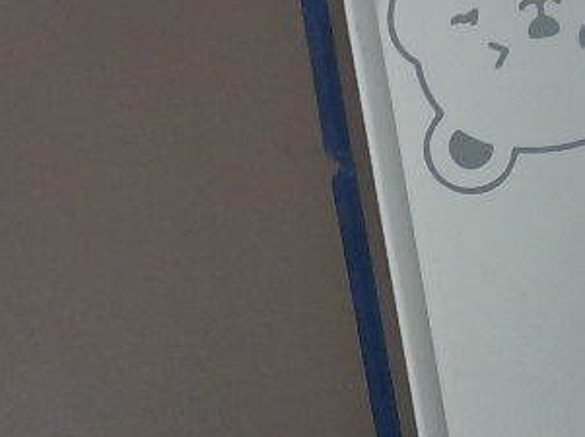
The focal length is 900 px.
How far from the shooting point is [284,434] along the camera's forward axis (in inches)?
14.38

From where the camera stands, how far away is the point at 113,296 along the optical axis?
1.191 ft

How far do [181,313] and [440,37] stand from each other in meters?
0.147

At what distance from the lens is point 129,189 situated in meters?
0.356

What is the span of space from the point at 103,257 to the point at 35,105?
6.4 centimetres

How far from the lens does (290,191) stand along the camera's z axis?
1.150 ft

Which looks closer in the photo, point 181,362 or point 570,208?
point 570,208

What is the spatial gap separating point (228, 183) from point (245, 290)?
4.2 centimetres

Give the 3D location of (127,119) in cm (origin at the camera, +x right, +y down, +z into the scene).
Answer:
(-6.4, -3.8, 35.1)

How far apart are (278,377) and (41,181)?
0.394 feet

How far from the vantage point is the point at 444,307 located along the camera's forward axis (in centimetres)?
35.0

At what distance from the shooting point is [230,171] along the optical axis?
35.1cm

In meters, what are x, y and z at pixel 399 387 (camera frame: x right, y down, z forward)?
(0.042, 0.065, 0.358)

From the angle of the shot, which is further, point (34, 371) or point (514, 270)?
point (34, 371)

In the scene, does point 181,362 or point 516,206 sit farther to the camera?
point 181,362

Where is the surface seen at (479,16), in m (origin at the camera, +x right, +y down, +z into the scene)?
(0.070, -0.076, 0.332)

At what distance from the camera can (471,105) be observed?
1.107 feet

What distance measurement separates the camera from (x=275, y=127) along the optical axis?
0.347 m

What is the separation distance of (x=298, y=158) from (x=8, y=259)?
121 mm

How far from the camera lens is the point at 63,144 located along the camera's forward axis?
355mm
